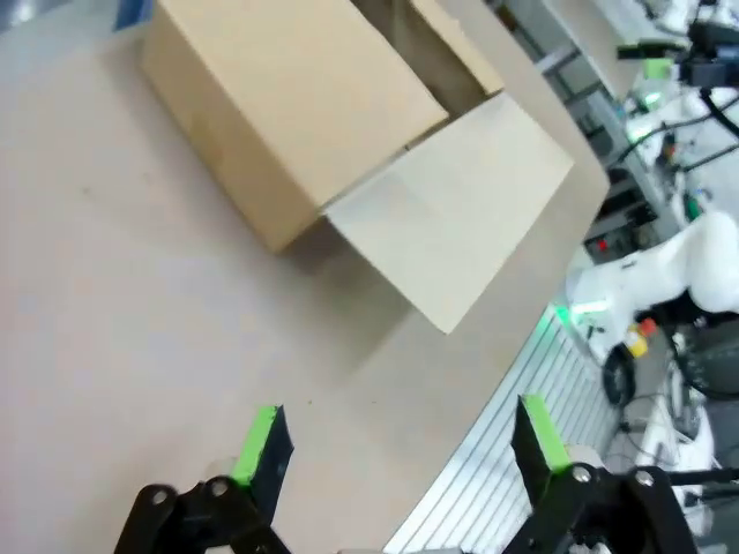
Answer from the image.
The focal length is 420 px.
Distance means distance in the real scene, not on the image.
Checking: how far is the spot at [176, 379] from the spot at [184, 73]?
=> 0.253 m.
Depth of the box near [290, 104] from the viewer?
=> 0.289 m.
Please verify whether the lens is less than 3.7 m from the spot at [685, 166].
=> Yes.
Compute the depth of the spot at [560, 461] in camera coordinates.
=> 0.096 m.
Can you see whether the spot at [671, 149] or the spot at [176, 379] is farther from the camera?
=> The spot at [671, 149].
